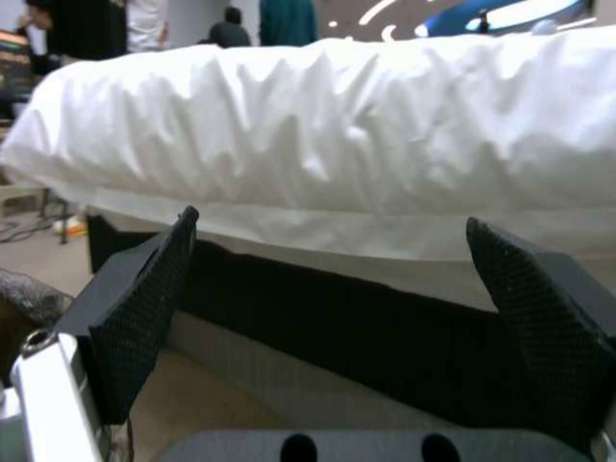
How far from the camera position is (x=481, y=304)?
1.297ft

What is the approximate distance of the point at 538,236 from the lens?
311mm

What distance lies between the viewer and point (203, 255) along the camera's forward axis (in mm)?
594

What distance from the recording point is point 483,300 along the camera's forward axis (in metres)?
0.390
